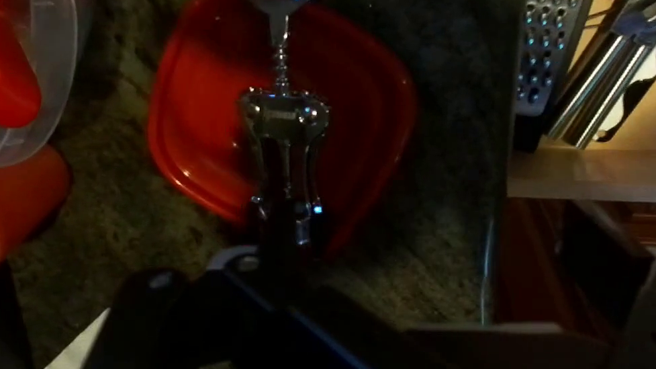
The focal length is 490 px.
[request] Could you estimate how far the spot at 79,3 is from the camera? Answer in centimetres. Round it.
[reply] Looks like 27 cm.
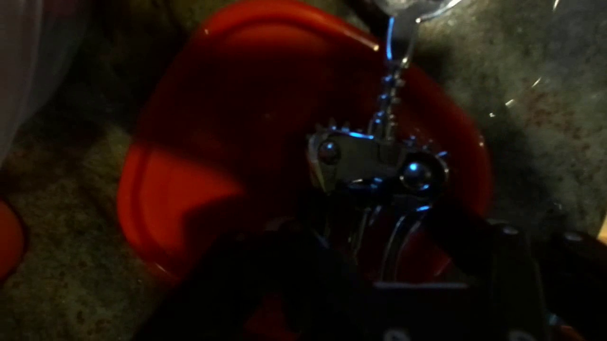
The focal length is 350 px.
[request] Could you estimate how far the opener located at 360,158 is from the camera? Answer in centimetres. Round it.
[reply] Looks like 15 cm.
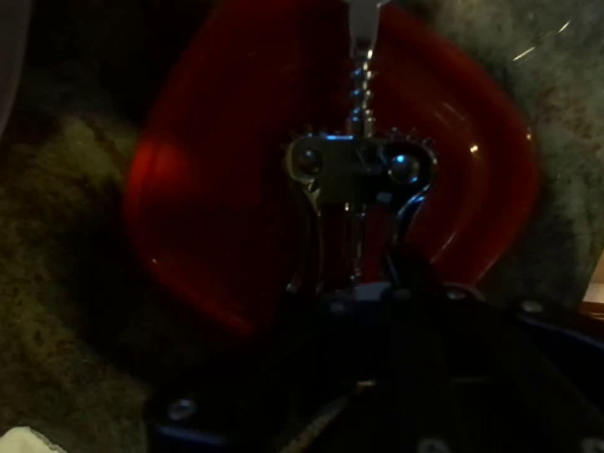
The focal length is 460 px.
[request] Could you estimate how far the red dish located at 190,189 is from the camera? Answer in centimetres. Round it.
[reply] Looks like 20 cm.
